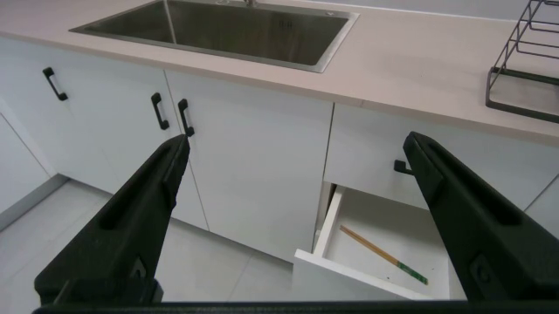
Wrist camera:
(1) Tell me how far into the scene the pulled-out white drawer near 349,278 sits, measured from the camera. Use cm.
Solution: The depth is 51.3 cm.
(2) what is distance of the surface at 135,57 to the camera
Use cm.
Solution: Looks like 61.4 cm.
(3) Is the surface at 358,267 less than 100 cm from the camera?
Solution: Yes
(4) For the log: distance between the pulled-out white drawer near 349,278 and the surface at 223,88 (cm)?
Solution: Best guess: 44.8 cm.
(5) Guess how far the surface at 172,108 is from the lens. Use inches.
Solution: It's roughly 27.1 in from the lens.
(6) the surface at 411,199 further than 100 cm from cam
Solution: No
